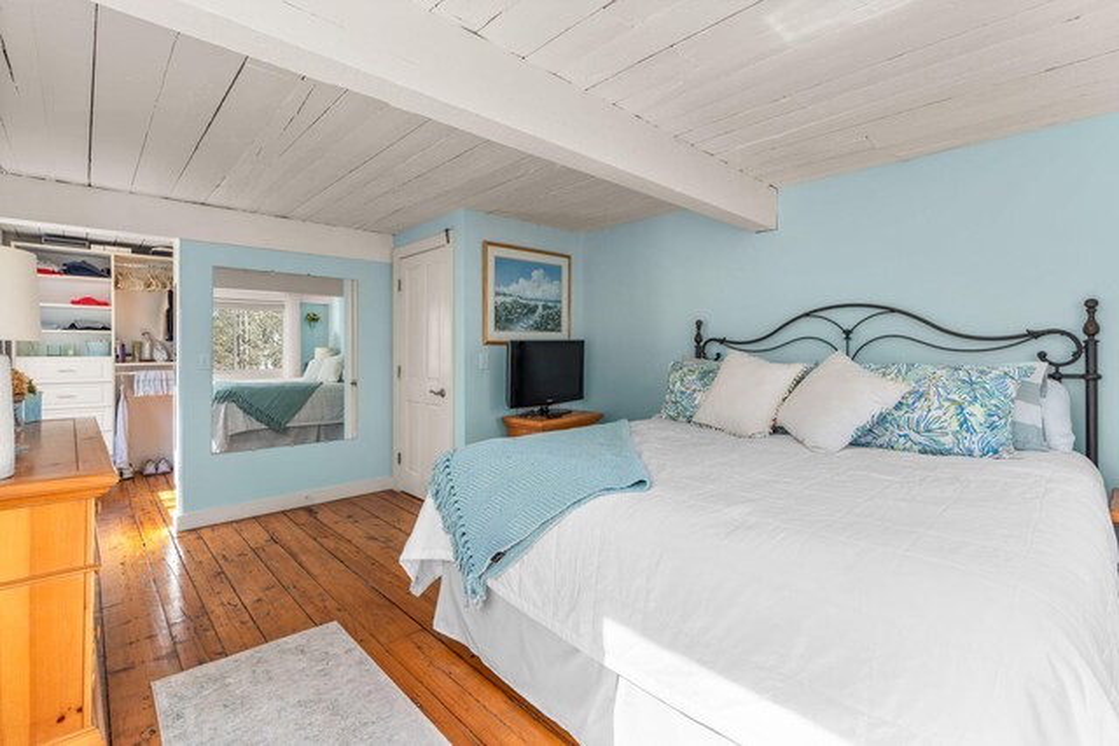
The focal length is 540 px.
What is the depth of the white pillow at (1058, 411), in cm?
226.8
